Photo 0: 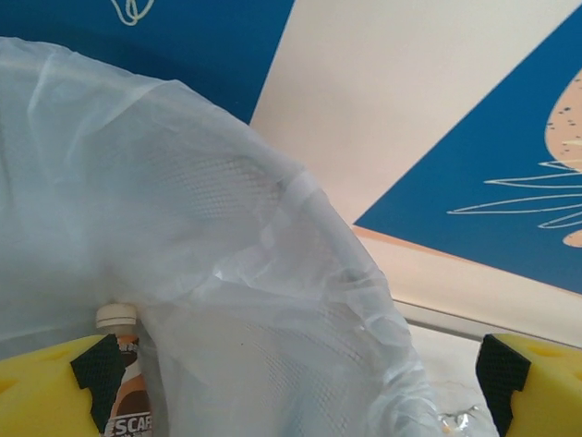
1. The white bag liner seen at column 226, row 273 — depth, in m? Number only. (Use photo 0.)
0.193
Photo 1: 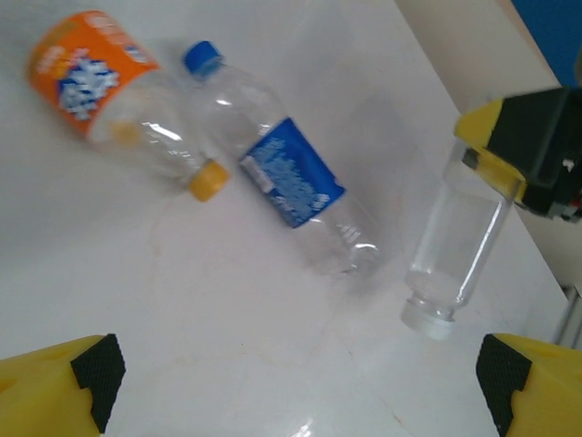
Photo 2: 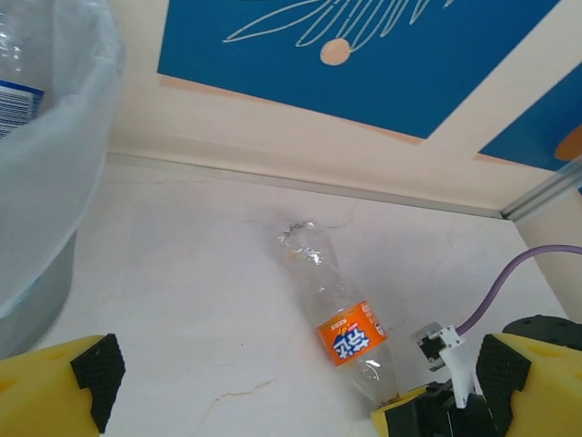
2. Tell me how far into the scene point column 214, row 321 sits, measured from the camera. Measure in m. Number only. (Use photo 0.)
0.210
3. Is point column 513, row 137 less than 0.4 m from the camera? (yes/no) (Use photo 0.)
yes
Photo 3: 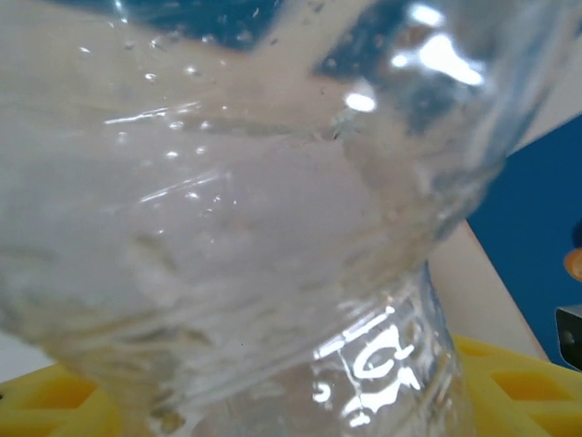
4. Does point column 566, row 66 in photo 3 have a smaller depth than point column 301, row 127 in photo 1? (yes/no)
no
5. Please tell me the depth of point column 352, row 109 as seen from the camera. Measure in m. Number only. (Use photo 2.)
0.498
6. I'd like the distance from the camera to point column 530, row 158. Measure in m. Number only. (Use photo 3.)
0.640
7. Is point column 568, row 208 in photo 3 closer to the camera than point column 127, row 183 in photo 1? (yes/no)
no
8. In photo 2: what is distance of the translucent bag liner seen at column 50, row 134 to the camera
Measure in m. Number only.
0.134
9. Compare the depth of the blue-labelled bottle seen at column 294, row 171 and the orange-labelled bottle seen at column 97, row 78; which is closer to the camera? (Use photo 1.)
orange-labelled bottle
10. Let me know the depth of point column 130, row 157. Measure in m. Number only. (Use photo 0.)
0.173
